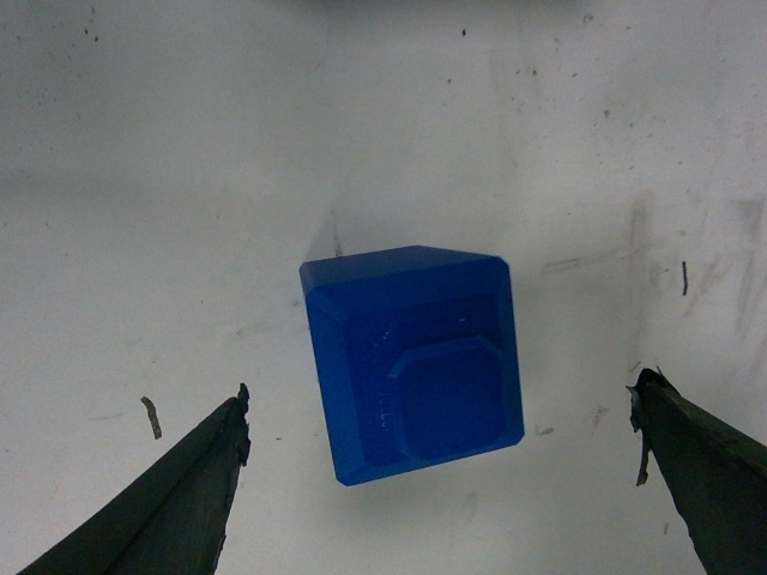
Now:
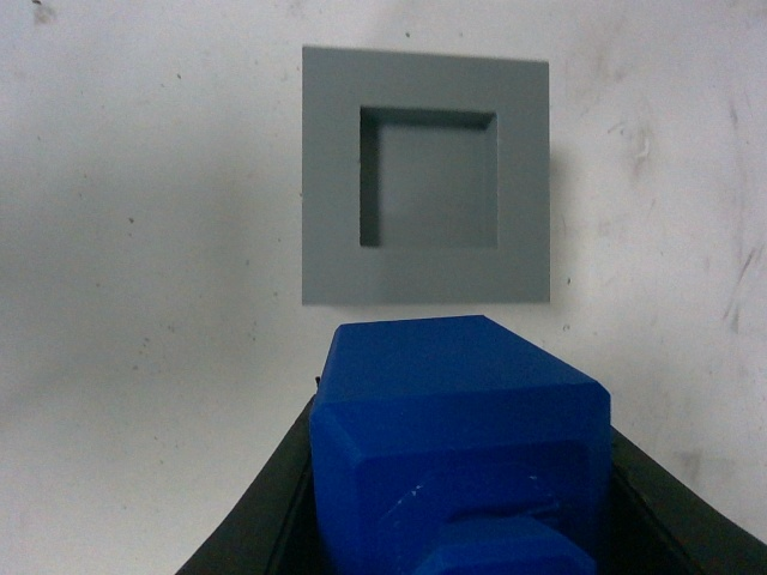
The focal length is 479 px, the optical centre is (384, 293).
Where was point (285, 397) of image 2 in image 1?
[172, 139]
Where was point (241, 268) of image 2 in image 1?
out of view
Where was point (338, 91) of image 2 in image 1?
out of view
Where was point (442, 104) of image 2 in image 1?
out of view
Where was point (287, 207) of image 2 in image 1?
out of view
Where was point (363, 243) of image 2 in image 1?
out of view
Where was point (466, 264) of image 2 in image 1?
out of view
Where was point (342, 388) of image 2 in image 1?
on the gripper
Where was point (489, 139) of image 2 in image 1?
out of view
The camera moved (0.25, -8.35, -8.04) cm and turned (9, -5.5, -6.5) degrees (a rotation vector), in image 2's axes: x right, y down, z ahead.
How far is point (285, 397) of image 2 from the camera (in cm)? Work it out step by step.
Same point in image 1: (172, 139)
Lens distortion: small
Corrected for the turn = (172, 139) rotated by (-9, 5.5, 6.5) degrees = (245, 204)
Parallax in y = 204 − 397 = -193 px
Pixels from centre = 204 − 293 = -89 px
Depth = (focal length × move down − pixels from centre × move ahead) ÷ parallax = (479 × (-8.35) − (-89) × (-8.04)) ÷ (-193) = (-3999.65 − 715.56) ÷ (-193) = -4715.21 ÷ (-193) = 24.4 cm
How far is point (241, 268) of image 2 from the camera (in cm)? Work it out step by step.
Same point in image 1: out of view, so can't triangulate
Depth by eye ≈ 24.0 cm
